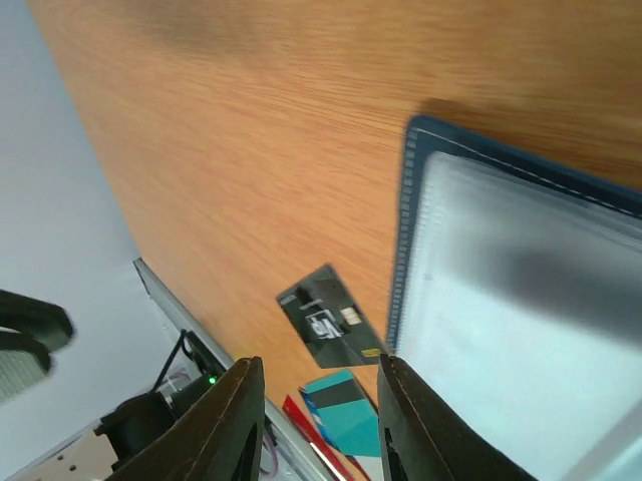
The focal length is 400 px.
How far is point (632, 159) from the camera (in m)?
0.074
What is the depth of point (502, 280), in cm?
10.3
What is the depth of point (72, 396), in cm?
72.1
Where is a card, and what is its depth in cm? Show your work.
Pixel: (328, 321)
Edges: (301, 279), (358, 365)
Size in the image = sqrt((358 - 301)**2 + (365 - 279)**2) = 103 px
Physical size ~ 5.3 cm
Depth = focal length * physical size / size in the image = 400 * 5.3 / 103 = 20.6 cm
